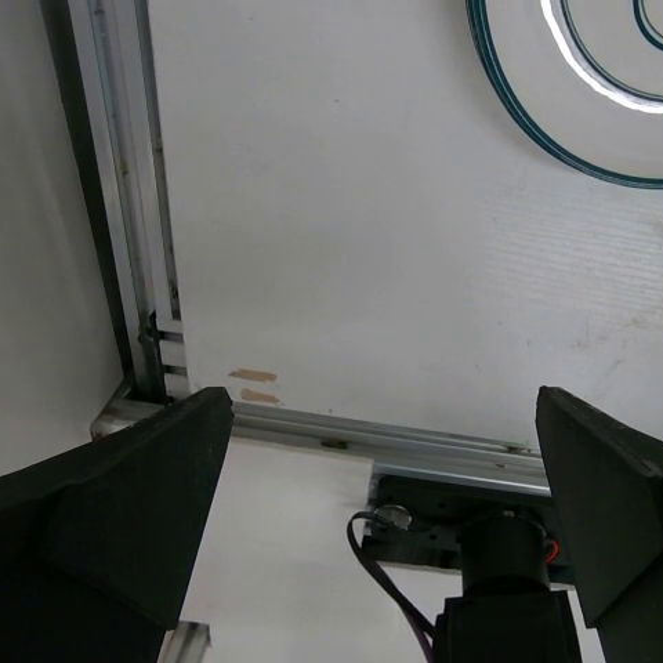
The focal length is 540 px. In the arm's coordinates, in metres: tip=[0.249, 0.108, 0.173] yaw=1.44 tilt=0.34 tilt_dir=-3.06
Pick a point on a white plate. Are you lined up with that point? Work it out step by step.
White plate: pixel (647, 93)
Spot straight below the gripper: (411, 207)
Offset right in the picture ~ 0.105 m
Offset up in the picture ~ 0.057 m
Picture right, in the arm's axes = (cos(yaw), sin(yaw)) = (cos(1.44), sin(1.44)) = (0.130, 0.991)
Picture up, in the arm's axes = (-sin(yaw), cos(yaw)) = (-0.991, 0.130)
Move = offset right * picture right + offset up * picture up = 0.105 * (0.130, 0.991) + 0.057 * (-0.991, 0.130) = (-0.043, 0.111) m
New position = tip + move = (0.249, 0.108) + (-0.043, 0.111) = (0.206, 0.219) m
Length of the move = sqrt((-0.043)**2 + 0.111**2) = 0.119 m
Lined up (within 0.02 m)? 0.119 >= 0.02, so no
